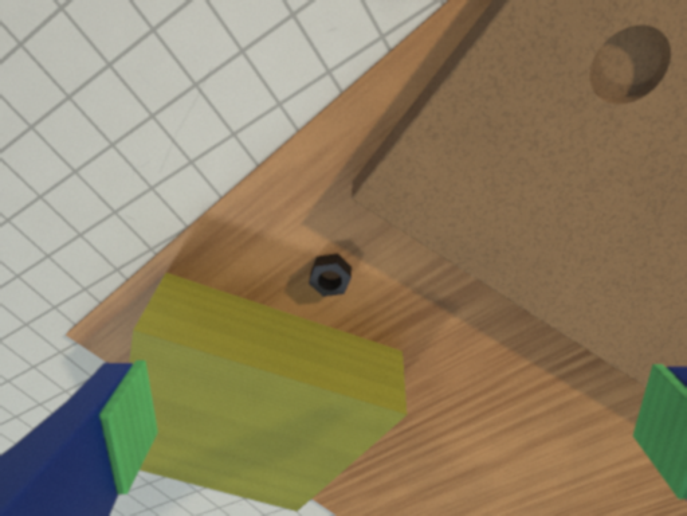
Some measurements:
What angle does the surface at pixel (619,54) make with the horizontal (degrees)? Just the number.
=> 0
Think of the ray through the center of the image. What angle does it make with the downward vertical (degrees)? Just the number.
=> 34
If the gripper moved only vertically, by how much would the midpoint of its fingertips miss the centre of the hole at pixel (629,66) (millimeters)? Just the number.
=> 75
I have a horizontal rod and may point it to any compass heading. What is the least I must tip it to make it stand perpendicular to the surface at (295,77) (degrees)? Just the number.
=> 90
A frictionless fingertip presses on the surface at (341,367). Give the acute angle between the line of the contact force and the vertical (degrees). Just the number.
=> 90
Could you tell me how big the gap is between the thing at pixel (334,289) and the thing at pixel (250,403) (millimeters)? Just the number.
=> 18
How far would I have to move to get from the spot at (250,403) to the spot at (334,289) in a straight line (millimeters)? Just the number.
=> 52
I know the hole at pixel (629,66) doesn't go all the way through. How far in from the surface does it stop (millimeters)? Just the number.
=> 4
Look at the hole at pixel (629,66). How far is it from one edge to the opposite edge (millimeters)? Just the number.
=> 19
